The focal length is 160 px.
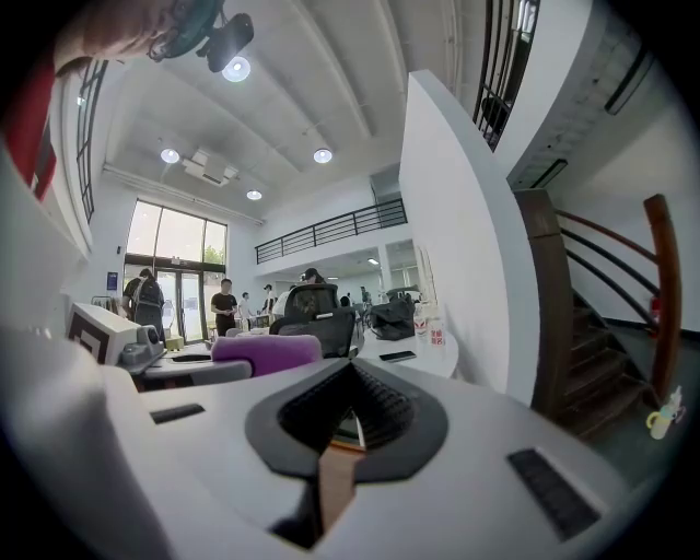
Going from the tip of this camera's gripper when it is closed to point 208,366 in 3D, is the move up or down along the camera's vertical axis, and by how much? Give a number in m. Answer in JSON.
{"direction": "down", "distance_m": 0.026}

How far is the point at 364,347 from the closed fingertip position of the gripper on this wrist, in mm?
873

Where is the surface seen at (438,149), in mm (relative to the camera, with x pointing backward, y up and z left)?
(-575, 582, -387)

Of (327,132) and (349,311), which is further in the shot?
(327,132)

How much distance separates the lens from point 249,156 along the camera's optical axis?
404.9cm

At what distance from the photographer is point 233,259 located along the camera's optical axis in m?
5.002

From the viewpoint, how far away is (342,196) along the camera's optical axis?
4.875 m

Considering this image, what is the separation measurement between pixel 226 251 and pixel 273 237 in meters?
1.720

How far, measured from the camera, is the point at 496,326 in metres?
0.405

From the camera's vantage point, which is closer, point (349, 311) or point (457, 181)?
point (457, 181)

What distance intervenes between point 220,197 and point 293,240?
323.9 centimetres

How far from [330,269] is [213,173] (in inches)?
191.07

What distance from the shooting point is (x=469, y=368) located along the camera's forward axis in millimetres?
667

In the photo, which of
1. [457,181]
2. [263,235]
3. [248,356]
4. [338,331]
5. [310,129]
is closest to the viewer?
[248,356]

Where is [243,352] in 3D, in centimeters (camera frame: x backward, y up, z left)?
(-14.1, -7.4, 10.8)

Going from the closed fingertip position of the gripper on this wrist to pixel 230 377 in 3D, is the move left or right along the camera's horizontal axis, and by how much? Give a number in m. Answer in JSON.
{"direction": "left", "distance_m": 0.104}

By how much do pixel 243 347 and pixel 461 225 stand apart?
787 millimetres

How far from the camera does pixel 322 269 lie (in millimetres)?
5479

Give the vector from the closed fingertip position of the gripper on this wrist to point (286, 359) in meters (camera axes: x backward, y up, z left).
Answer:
(-0.049, -0.030, 0.061)

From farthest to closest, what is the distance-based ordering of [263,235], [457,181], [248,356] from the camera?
[263,235] > [457,181] > [248,356]

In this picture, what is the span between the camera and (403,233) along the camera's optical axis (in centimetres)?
407.3

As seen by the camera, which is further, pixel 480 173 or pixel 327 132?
pixel 327 132

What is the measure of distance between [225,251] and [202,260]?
861 millimetres

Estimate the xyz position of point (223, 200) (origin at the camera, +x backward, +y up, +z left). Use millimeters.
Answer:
(-4750, 2838, 4580)

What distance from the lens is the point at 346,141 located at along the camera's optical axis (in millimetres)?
4400

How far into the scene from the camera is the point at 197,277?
418.6cm

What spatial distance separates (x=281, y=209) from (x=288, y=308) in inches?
239.30
